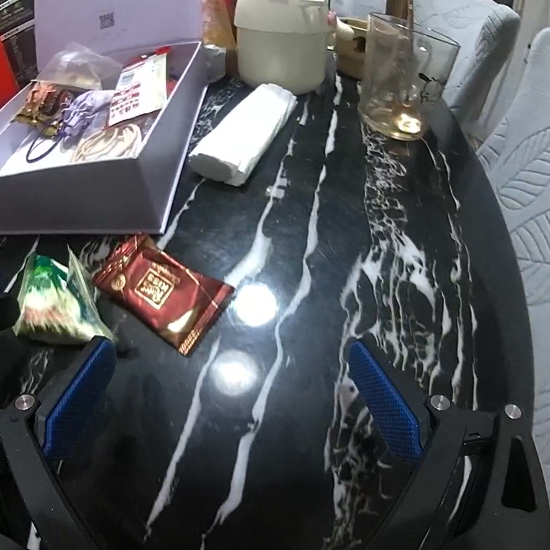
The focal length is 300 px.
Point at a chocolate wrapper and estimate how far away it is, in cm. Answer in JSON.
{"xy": [178, 301], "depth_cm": 14.4}
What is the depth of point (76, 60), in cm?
23.4
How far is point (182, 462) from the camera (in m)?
0.107
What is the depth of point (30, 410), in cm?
6.2
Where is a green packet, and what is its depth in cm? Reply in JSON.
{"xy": [57, 305], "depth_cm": 13.3}
